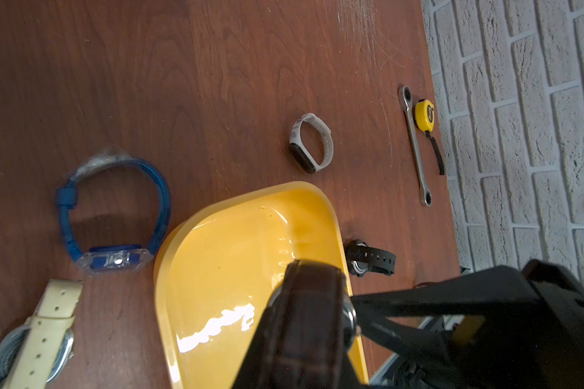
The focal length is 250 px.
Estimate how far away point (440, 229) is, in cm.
56.7
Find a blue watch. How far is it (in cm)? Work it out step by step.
Location: (102, 259)
Edges: (108, 154), (120, 269)
Size in pixels = √((120 − 108)² + (269 − 154)²) = 116 px
True size ≈ 7.7 cm
Distance from the camera = focal length × true size / size in pixels = 250 × 7.7 / 116 = 16.6 cm
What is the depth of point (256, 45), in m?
0.29
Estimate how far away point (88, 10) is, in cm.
19.2
